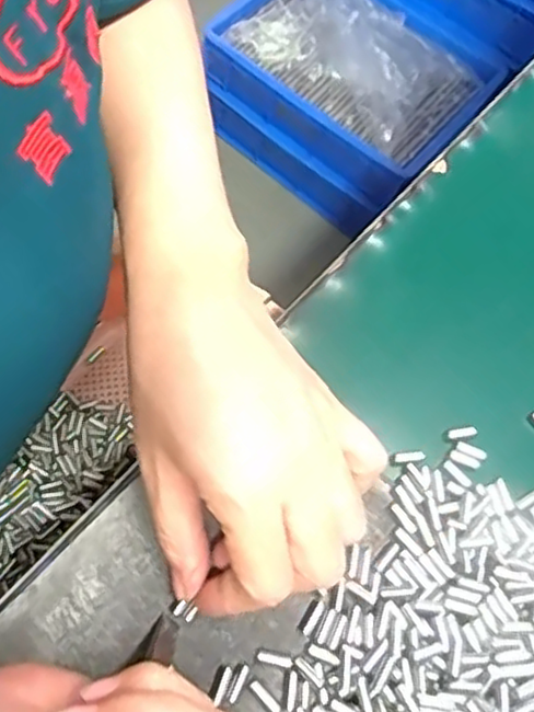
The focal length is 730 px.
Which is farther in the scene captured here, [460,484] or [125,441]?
[125,441]

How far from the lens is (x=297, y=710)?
10.92 inches

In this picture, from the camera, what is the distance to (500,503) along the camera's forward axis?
0.322 meters

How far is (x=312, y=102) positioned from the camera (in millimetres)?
1074

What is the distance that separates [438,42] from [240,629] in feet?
3.591

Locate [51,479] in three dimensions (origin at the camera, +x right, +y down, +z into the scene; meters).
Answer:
(-0.125, 0.069, 0.419)

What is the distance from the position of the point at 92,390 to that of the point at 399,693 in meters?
0.252

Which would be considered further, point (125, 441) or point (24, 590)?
point (125, 441)

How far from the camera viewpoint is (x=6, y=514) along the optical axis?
406 millimetres

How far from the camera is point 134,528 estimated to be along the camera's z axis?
292mm

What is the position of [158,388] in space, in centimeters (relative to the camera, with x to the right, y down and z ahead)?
(-3.8, 1.0, 25.2)

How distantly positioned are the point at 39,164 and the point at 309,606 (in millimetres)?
193

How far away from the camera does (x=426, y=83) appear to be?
1.115 m

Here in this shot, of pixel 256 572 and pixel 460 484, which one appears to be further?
pixel 460 484

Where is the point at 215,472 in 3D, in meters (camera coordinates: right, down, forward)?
(-0.018, 0.036, 0.239)

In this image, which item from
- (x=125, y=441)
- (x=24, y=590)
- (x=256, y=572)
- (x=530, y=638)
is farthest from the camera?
(x=125, y=441)

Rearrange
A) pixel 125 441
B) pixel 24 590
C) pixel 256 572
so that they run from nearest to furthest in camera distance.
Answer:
pixel 256 572 < pixel 24 590 < pixel 125 441

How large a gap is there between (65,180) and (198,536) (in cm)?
13.6

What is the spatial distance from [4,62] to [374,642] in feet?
0.786

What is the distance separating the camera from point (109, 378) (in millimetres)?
459

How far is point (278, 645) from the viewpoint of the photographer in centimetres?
28.6

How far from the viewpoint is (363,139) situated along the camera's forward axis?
1.042 m

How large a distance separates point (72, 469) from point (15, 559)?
56 millimetres
